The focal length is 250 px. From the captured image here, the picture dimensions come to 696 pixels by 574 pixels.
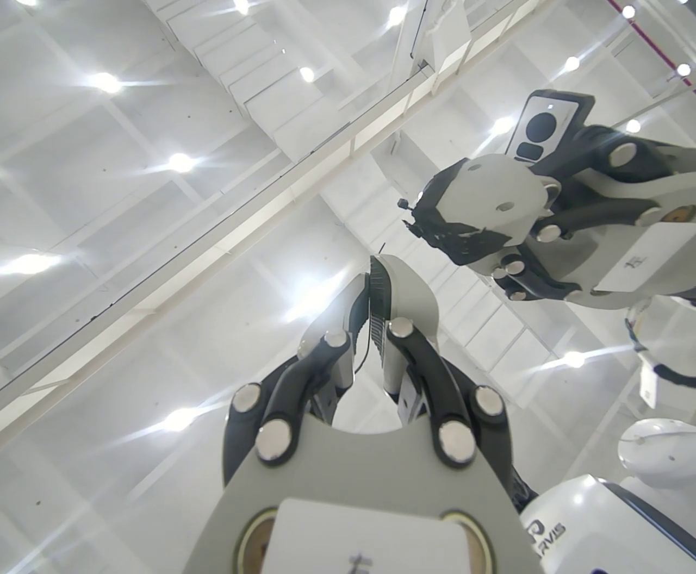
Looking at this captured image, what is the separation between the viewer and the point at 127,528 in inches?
91.06

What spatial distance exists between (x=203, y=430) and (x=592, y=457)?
4477 millimetres

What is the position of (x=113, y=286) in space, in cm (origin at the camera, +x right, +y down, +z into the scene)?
(-254.9, 18.1, 242.6)

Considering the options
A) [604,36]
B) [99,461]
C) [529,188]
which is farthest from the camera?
[604,36]

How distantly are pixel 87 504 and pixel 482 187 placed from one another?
4.157 m

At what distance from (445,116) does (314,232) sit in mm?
2676

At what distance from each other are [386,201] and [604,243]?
10.136 feet

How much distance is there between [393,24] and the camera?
12.068 feet

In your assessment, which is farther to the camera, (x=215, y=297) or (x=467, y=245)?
(x=215, y=297)

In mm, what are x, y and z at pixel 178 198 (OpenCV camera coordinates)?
(-2251, -820, 2863)

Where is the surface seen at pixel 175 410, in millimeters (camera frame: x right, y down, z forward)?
(-1998, 1470, 2512)

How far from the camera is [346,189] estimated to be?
307.2 cm

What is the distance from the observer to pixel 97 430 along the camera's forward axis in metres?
2.436

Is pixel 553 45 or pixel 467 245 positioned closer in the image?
pixel 467 245

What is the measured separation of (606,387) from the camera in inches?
133.70

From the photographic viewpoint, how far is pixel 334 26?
3.502m

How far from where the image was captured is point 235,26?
117.91 inches

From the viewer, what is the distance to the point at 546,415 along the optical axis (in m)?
3.142

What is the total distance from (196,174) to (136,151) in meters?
0.629

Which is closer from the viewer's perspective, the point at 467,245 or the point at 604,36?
the point at 467,245

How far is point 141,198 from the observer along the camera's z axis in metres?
2.748

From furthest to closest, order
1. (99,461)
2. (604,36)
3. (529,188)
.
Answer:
(604,36)
(99,461)
(529,188)

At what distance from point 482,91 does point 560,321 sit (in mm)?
3703
